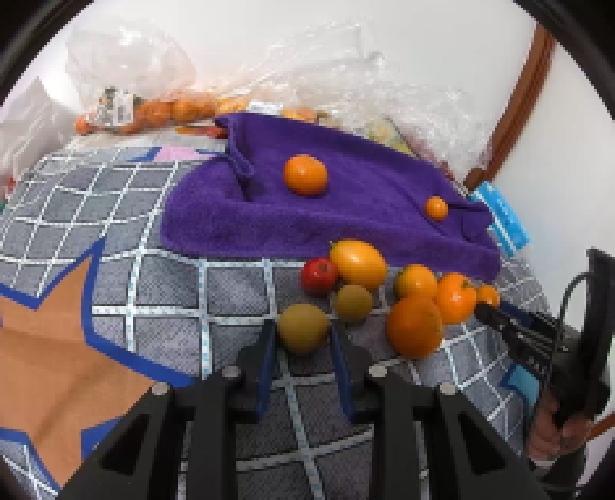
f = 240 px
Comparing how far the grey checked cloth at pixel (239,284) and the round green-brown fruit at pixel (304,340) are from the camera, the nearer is the round green-brown fruit.
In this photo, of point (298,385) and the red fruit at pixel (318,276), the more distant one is the red fruit at pixel (318,276).
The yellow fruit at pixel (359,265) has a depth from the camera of 14.8 cm.
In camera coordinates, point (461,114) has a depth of 26.9 cm.
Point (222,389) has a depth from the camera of 6.5 cm.
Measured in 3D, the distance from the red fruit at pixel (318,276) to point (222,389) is 9.1 cm.
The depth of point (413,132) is 34.0 cm.
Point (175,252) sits 13.2 cm from the camera.
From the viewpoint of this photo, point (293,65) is 27.0 cm away.
